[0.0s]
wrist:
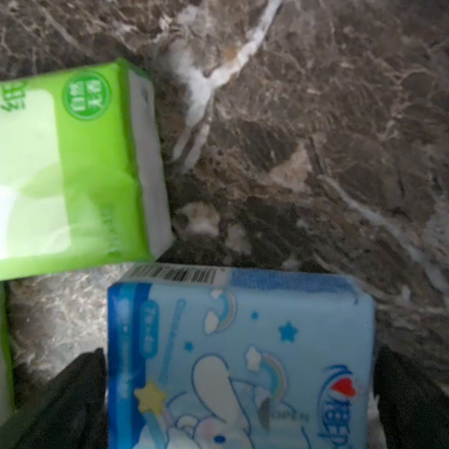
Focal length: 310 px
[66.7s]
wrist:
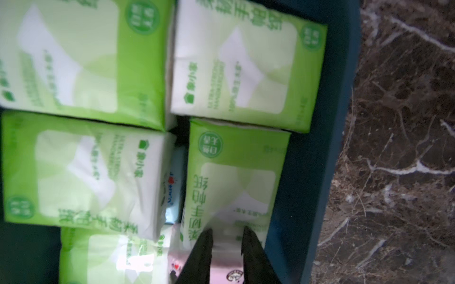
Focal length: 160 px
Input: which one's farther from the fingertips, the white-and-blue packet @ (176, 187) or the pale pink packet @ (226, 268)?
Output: the white-and-blue packet
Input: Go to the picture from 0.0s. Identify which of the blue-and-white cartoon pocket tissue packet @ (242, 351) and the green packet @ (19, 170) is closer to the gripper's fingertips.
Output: the blue-and-white cartoon pocket tissue packet
